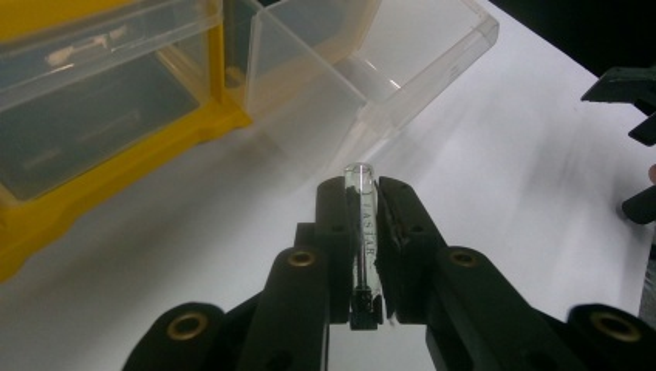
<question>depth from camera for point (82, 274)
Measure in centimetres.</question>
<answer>16.8cm from the camera.</answer>
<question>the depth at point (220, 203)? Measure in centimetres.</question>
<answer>Roughly 20.5cm.</answer>
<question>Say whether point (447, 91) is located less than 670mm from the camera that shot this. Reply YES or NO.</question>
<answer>YES</answer>
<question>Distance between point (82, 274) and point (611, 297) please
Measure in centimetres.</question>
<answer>I'd say 35.0cm.</answer>
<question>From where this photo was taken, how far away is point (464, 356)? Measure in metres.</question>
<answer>Roughly 0.062m from the viewpoint.</answer>
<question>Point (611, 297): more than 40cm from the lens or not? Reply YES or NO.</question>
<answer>NO</answer>
